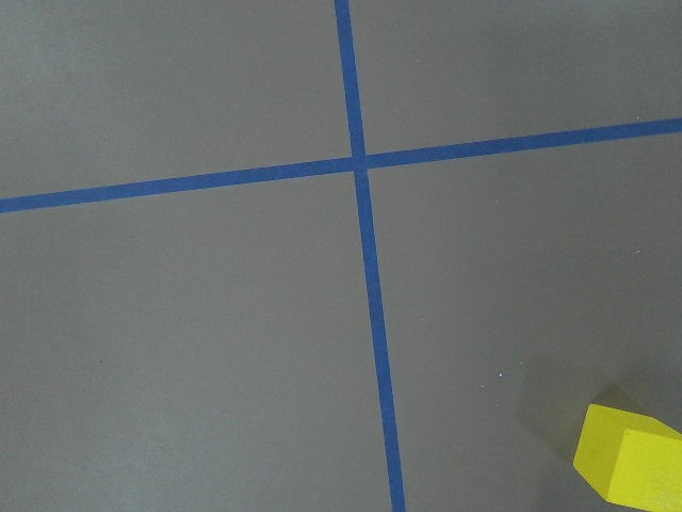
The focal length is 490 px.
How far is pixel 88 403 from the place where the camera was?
37.1cm

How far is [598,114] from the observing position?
35.2cm

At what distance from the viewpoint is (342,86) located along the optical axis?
0.354 metres

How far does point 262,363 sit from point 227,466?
8.4 centimetres

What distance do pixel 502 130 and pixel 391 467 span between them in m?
0.260

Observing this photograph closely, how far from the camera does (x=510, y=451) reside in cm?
36.7

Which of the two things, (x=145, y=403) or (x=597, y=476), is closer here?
(x=597, y=476)

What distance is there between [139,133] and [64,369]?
0.605ft

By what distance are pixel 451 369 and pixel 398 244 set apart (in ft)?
0.328

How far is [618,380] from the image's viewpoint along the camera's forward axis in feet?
1.189

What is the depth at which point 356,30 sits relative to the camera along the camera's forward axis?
35.2cm

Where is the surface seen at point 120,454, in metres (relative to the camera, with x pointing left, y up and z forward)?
(0.166, -0.148, 0.373)

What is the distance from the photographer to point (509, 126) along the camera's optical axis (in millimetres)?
354

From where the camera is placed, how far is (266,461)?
0.371 metres

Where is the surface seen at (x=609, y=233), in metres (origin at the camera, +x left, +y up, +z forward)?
(-0.193, 0.018, 0.356)

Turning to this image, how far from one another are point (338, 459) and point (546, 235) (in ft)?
0.737

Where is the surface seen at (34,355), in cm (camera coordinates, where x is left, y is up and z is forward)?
(23.0, -7.3, 37.0)

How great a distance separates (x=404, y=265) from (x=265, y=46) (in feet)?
0.610

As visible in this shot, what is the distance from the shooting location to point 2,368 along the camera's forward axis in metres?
0.371

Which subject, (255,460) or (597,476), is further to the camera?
(255,460)

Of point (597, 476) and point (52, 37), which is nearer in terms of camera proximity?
point (597, 476)
